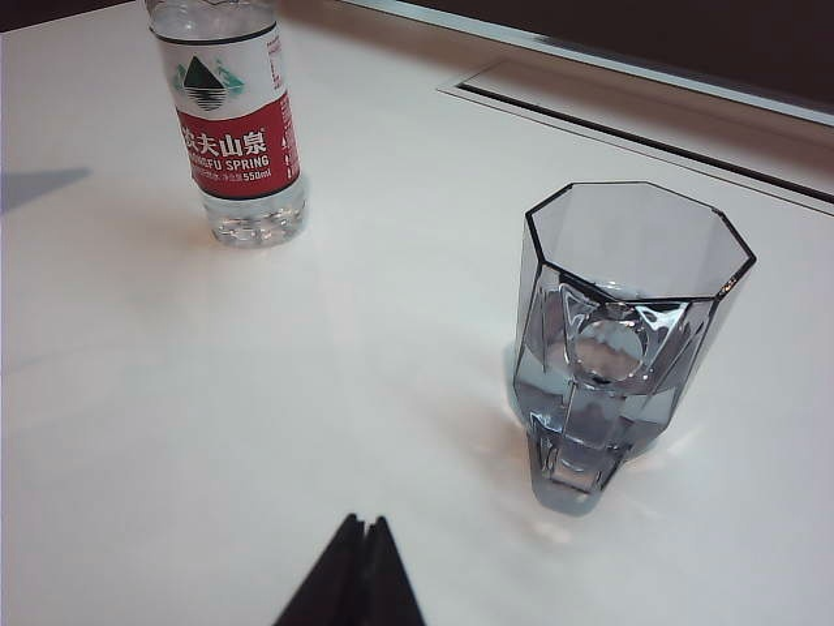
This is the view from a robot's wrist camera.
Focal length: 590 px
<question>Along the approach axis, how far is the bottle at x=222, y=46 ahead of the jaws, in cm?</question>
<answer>26.5 centimetres</answer>
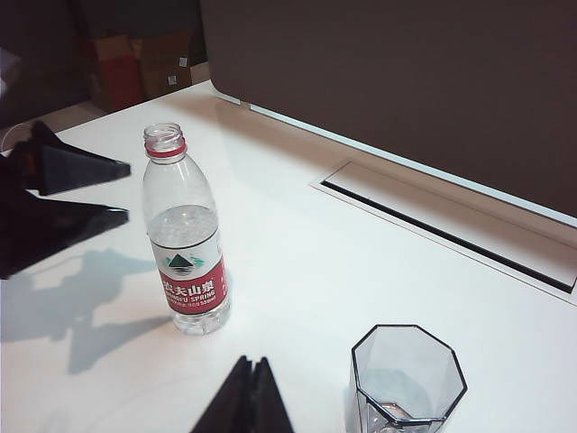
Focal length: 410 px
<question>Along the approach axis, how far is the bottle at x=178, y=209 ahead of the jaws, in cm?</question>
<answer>22.7 centimetres</answer>
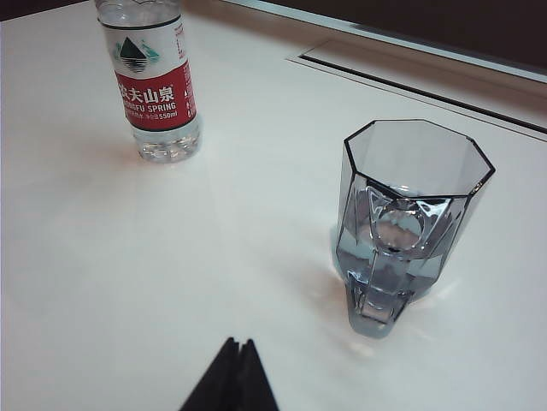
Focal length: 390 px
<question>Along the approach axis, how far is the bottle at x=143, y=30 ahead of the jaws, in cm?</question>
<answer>26.5 centimetres</answer>
